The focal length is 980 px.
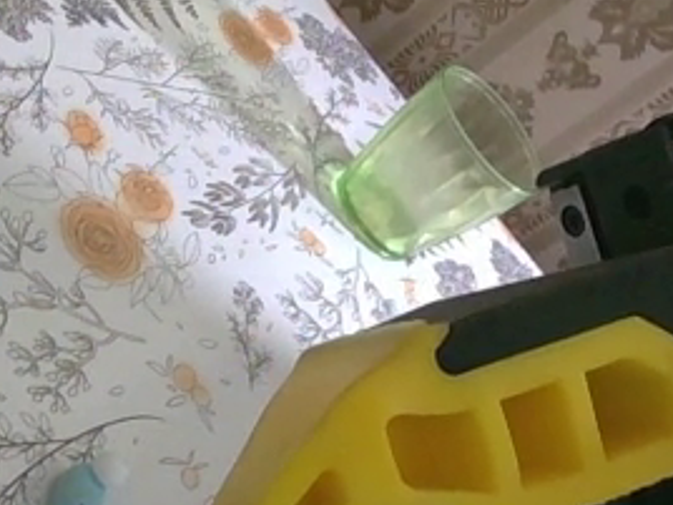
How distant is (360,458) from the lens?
112 millimetres

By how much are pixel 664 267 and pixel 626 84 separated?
0.607 m

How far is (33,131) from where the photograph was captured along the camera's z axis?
40.1 centimetres

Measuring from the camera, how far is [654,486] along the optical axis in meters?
0.150

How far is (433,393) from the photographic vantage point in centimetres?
11.4

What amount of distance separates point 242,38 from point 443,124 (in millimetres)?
146

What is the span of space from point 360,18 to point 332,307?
0.326 meters

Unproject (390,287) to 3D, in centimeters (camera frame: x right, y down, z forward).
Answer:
(3.0, 1.9, 54.1)

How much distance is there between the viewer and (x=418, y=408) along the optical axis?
11.4 centimetres

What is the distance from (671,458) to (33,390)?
259 millimetres

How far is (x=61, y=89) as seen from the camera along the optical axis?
1.399 ft

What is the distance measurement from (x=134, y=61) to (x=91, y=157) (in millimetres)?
79

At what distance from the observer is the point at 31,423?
32.6 cm

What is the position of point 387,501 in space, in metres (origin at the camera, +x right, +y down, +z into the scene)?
(0.006, 0.028, 0.113)

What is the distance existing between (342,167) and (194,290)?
0.180 meters

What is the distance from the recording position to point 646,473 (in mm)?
119

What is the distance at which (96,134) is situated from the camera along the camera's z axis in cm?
43.0

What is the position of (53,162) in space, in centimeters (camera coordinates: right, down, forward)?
(-11.5, -3.7, 39.9)
